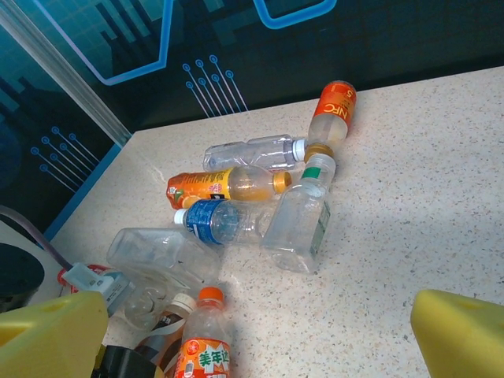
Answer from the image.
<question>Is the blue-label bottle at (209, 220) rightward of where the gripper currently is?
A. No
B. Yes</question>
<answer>A. No</answer>
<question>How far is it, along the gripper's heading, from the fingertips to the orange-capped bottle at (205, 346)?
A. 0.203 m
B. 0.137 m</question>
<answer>B. 0.137 m</answer>
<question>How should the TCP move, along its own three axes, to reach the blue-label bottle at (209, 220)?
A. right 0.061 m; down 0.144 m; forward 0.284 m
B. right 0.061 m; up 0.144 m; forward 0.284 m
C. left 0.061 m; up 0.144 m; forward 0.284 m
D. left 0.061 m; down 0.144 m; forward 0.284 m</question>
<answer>D. left 0.061 m; down 0.144 m; forward 0.284 m</answer>
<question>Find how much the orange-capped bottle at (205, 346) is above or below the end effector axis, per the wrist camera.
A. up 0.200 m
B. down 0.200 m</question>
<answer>B. down 0.200 m</answer>
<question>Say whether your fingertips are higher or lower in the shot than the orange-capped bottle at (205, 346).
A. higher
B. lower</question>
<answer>A. higher</answer>
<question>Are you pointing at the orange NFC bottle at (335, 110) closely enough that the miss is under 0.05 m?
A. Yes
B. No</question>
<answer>B. No</answer>
